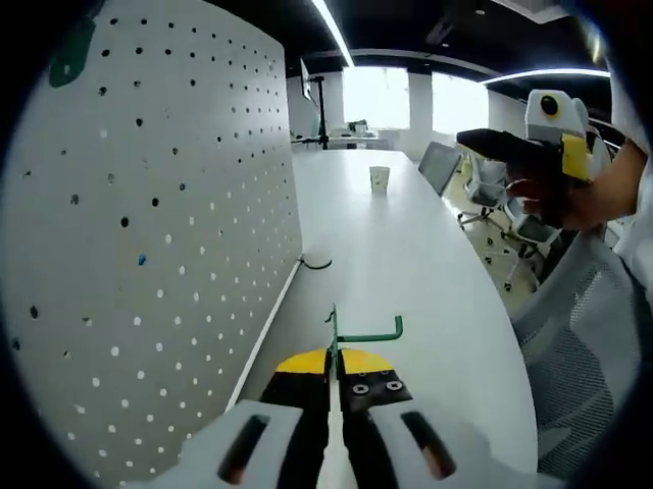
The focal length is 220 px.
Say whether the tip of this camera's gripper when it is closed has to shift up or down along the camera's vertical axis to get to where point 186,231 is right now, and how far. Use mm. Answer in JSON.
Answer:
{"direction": "up", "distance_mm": 63}

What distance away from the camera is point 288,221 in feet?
1.058

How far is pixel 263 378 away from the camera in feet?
0.669

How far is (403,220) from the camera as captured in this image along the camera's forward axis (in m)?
0.514

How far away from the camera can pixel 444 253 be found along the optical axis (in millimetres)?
389

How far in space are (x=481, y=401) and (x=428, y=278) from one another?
22.0 centimetres

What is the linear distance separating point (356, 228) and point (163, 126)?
43.4 cm

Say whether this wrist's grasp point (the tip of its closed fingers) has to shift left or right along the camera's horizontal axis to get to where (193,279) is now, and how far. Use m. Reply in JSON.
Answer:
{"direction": "left", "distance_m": 0.100}

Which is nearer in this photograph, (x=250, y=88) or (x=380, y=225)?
(x=250, y=88)

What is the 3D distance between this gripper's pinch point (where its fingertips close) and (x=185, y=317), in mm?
104

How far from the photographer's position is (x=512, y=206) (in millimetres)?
1154

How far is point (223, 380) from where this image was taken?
166 millimetres

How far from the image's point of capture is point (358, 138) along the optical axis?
3.090 m

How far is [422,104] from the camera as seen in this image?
4.096 metres

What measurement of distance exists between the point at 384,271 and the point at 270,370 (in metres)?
0.236

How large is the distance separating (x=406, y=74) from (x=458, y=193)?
134.95 inches

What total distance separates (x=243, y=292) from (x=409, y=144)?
221.19 inches

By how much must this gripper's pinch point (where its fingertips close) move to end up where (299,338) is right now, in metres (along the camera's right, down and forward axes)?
(-0.036, 0.062, 0.129)

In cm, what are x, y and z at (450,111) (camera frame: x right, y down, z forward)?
(306.2, -349.7, 401.9)

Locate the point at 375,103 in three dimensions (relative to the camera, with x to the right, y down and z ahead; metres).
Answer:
(1.117, -3.534, 4.284)

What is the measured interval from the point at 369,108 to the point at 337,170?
4.620m

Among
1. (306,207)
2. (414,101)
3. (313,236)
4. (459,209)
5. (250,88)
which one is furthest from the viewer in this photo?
(414,101)

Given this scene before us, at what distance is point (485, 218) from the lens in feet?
6.360

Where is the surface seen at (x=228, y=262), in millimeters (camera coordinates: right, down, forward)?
(-93, 12, 182)

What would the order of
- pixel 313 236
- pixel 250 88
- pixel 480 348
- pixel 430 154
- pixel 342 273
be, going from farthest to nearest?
pixel 430 154 > pixel 313 236 > pixel 342 273 > pixel 480 348 > pixel 250 88

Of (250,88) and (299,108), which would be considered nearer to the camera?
(250,88)

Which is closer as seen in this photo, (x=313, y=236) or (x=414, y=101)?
(x=313, y=236)
